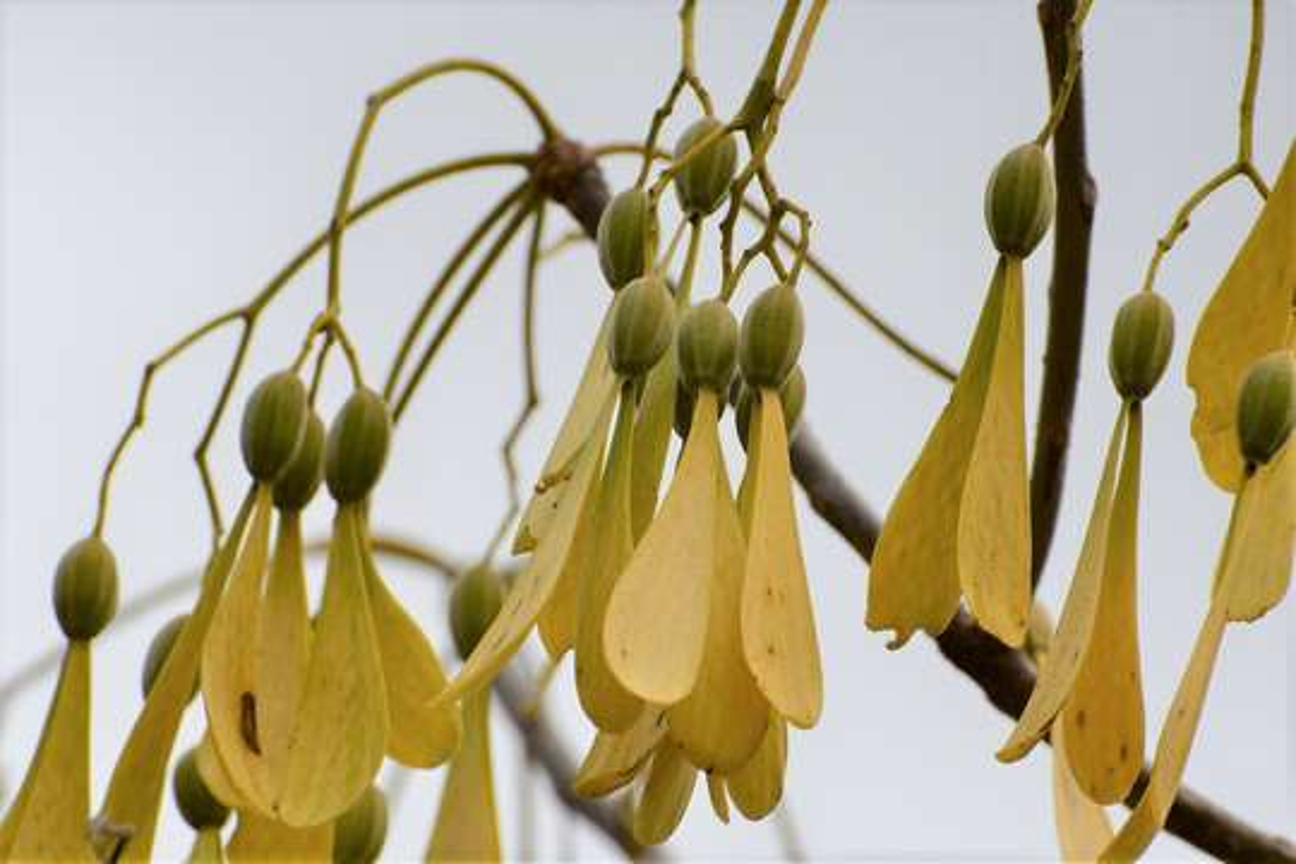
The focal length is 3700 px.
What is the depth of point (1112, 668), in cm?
56.8
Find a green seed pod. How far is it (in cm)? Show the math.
Position in the image: (1021, 200)
Endpoints: (1014, 255), (1028, 145)
Span in the image = sqrt((1028 - 1014)**2 + (255 - 145)**2) = 111 px
Real span ~ 1.9 cm
Depth = focal length * real span / span in the image = 3700 * 1.9 / 111 = 63.3 cm
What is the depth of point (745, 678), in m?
0.559
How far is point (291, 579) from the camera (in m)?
0.675
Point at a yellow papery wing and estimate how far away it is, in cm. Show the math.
Position in the image: (1112, 654)
Endpoints: (1098, 802), (1136, 404)
Span in the image = sqrt((1136 - 1098)**2 + (802 - 404)**2) = 400 px
Real span ~ 6.1 cm
Depth = focal length * real span / span in the image = 3700 * 6.1 / 400 = 56.4 cm
